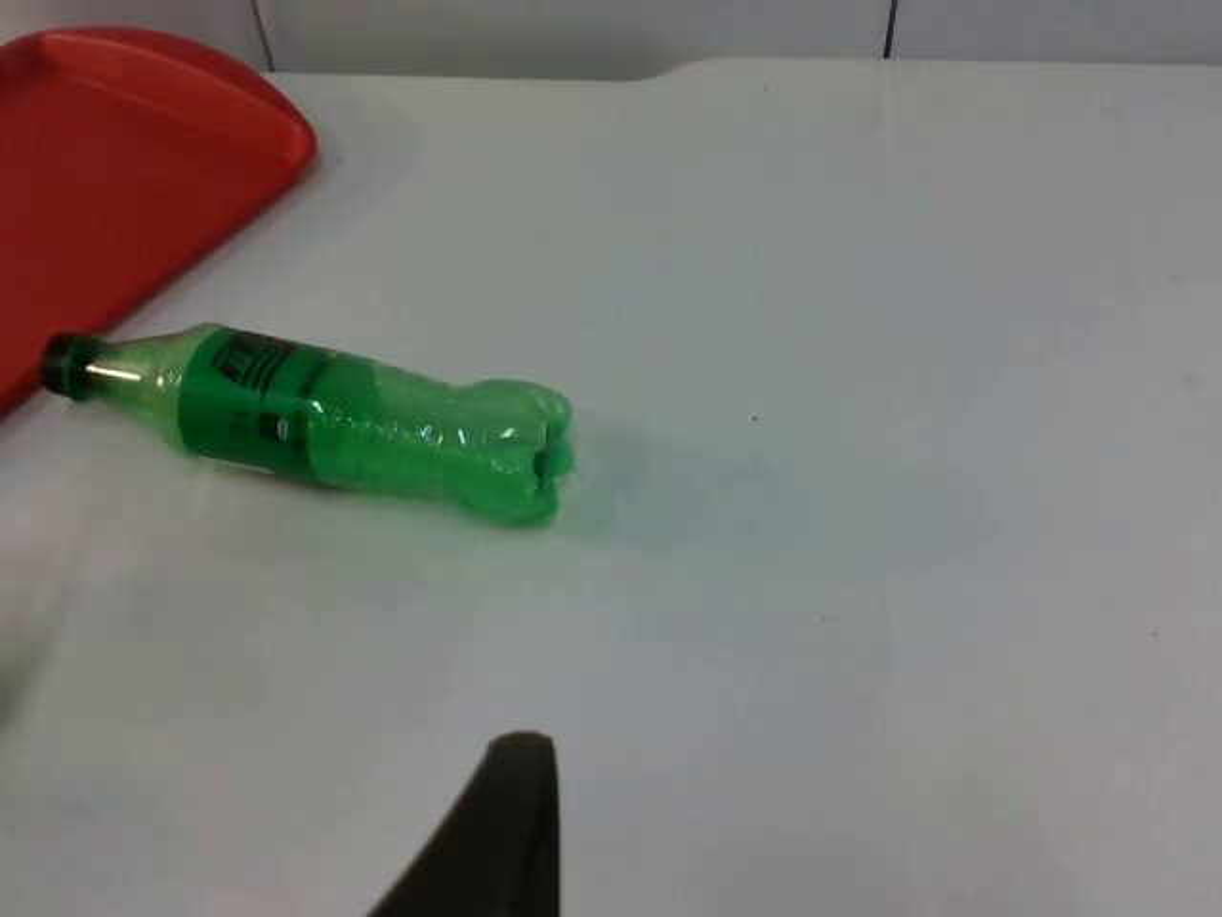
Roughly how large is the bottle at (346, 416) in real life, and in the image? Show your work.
Real size ≈ 23.7 cm
Endpoints: (45, 352), (570, 464)
Size in pixels = √((570 − 45)² + (464 − 352)²) = 537 px
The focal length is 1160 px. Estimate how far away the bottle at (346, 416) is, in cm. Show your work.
Distance = focal length × real size ÷ size in pixels = 1160 × 23.7 ÷ 537 = 51.2 cm
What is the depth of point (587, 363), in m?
0.556
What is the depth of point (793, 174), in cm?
64.9
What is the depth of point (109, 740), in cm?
43.6
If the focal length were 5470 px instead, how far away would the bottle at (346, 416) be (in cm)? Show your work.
Distance = focal length × real size ÷ size in pixels = 5470 × 23.7 ÷ 537 = 241.4 cm
